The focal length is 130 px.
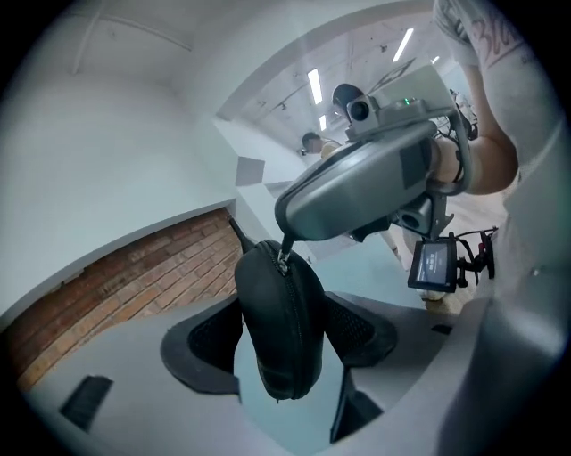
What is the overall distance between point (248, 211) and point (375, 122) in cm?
98.2

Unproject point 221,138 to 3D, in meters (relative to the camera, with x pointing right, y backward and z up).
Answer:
(-0.474, -0.853, 0.679)

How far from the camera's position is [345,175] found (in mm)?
49

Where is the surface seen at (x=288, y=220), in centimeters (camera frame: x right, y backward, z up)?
(0.2, -6.0, 0.3)

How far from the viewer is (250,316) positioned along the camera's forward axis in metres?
0.09

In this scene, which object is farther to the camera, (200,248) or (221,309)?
(200,248)

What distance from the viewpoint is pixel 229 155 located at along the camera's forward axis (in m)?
0.88

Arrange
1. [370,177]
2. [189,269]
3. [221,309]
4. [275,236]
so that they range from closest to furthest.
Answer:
[370,177]
[221,309]
[189,269]
[275,236]

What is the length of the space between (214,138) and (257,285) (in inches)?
46.93

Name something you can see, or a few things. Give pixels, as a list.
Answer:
- black glasses case (277, 312)

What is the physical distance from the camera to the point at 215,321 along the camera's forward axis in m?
0.07

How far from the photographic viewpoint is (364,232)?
11.5cm

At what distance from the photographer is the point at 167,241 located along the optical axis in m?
0.56

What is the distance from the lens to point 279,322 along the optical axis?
0.08 m

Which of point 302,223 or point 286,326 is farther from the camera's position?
point 286,326

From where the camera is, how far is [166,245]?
21.71 inches

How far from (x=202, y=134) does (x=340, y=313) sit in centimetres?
136.6
